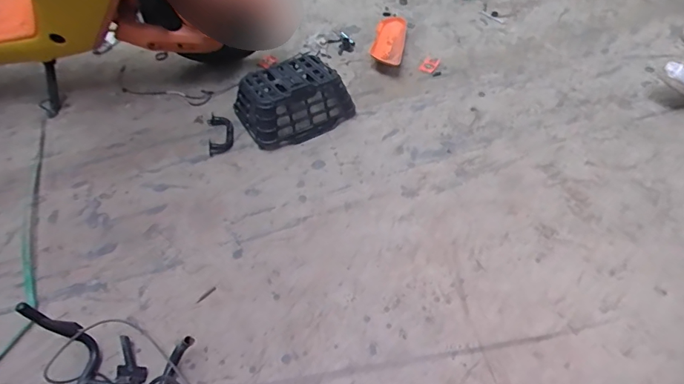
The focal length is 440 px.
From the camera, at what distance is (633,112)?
1.273m

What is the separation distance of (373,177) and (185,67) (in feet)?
2.396

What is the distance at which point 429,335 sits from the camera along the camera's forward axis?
0.876 metres

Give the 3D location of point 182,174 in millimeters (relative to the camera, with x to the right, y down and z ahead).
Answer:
(-420, -46, 1160)

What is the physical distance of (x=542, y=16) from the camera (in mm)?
1617

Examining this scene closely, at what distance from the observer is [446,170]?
1.160m

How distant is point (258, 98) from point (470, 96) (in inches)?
25.44

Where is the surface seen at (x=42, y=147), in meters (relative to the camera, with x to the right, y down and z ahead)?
(-0.807, -0.119, 1.185)

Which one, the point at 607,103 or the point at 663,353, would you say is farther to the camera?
the point at 607,103

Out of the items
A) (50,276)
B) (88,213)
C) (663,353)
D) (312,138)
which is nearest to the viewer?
(663,353)

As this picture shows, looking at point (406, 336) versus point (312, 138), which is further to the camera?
point (312, 138)

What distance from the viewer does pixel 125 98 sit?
52.65 inches

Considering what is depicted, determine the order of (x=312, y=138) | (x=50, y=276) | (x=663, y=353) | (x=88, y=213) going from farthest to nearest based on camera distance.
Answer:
(x=312, y=138), (x=88, y=213), (x=50, y=276), (x=663, y=353)

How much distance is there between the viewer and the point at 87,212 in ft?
3.558

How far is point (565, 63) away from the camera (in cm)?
143.7

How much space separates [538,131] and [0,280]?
138.6cm

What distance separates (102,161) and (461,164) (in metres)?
0.959

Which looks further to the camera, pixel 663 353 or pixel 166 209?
pixel 166 209

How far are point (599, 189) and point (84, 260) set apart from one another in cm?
124.3

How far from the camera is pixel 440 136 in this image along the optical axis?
1251 millimetres

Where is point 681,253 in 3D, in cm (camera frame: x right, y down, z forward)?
(74.0, 13.5, 95.8)

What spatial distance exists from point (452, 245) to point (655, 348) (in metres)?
0.420

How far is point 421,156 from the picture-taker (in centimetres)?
120.5
